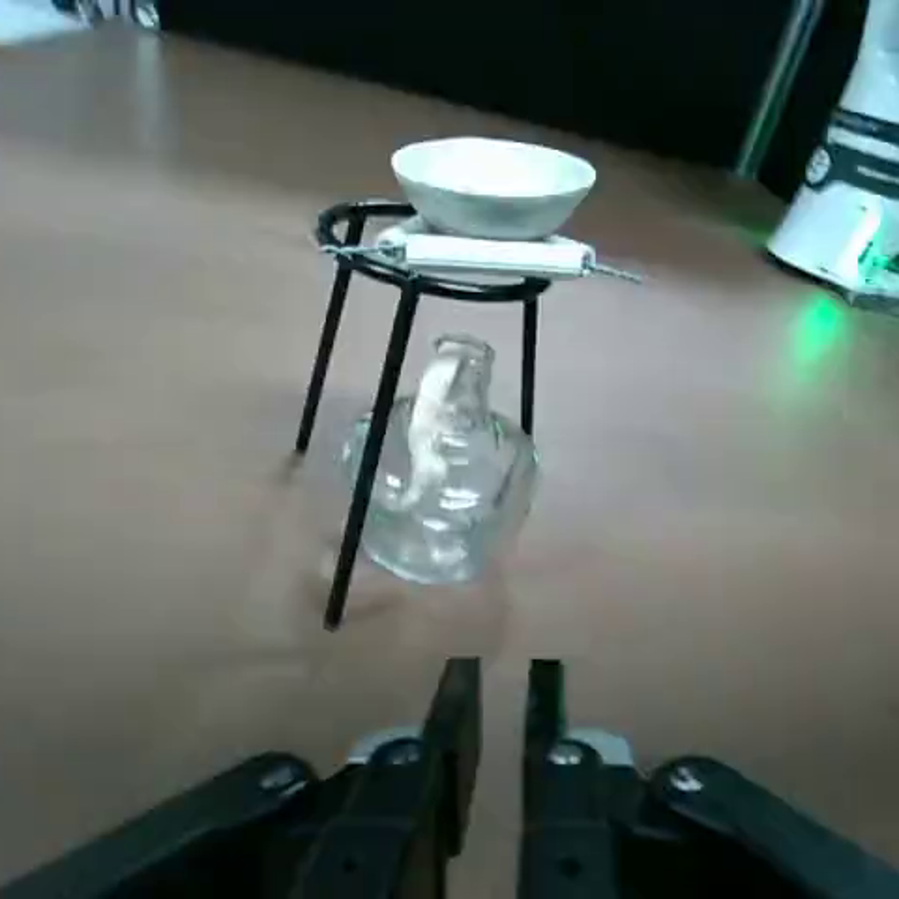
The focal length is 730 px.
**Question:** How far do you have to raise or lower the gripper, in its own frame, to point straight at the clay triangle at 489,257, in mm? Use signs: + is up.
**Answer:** 104

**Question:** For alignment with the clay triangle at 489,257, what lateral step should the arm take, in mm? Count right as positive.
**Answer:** -11

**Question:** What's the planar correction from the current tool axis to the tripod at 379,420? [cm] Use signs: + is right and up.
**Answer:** -4.7, 5.3

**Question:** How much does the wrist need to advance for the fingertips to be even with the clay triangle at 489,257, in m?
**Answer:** 0.083

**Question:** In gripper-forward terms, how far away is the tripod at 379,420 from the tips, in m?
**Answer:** 0.083

